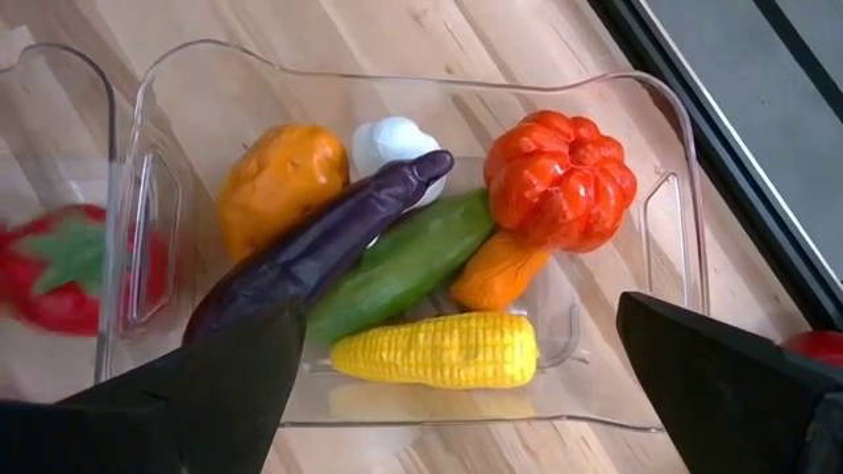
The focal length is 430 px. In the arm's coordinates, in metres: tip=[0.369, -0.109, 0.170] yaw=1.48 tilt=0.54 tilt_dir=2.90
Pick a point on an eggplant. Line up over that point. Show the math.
Eggplant: pixel (291, 270)
Where the gripper would land: (420, 314)
Offset right in the picture ≈ -0.066 m
Offset up in the picture ≈ 0.020 m
Picture right, in the arm's axes = (cos(yaw), sin(yaw)) = (cos(1.48), sin(1.48)) = (0.091, 0.996)
Picture up, in the arm's axes = (-sin(yaw), cos(yaw)) = (-0.996, 0.091)
Move = offset right × picture right + offset up × picture up = -0.066 × (0.091, 0.996) + 0.020 × (-0.996, 0.091) = (-0.026, -0.064) m
New position = tip + move = (0.369, -0.109) + (-0.026, -0.064) = (0.343, -0.173) m
Length of the move = √((-0.026)² + (-0.064)²) = 0.069 m
Lined up before the move (within 0.02 m)? 0.069 ≥ 0.02, so no
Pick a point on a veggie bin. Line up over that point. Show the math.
Veggie bin: pixel (217, 94)
Where the gripper would land: (420, 314)
Offset right in the picture ≈ -0.140 m
Offset up in the picture ≈ 0.148 m
Picture right, in the arm's axes = (cos(yaw), sin(yaw)) = (cos(1.48), sin(1.48)) = (0.091, 0.996)
Picture up, in the arm's axes = (-sin(yaw), cos(yaw)) = (-0.996, 0.091)
Move = offset right × picture right + offset up × picture up = -0.140 × (0.091, 0.996) + 0.148 × (-0.996, 0.091) = (-0.160, -0.126) m
New position = tip + move = (0.369, -0.109) + (-0.160, -0.126) = (0.209, -0.235) m
Length of the move = √((-0.160)² + (-0.126)²) = 0.204 m
Lined up before the move (within 0.02 m)? 0.204 ≥ 0.02, so no
